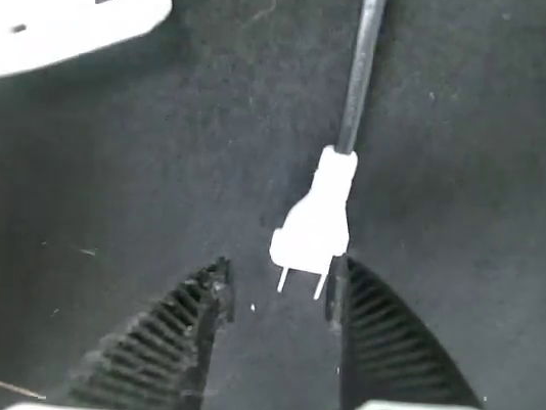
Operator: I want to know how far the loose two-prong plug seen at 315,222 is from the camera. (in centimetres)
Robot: 13.8 centimetres
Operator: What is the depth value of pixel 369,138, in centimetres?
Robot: 13.2 centimetres
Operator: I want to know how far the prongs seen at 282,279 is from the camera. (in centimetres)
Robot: 16.1 centimetres
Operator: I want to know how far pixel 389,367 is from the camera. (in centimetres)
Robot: 8.9 centimetres
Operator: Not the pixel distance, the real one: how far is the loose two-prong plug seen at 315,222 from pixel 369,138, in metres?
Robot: 0.029 metres
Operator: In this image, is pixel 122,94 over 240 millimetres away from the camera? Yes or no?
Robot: no
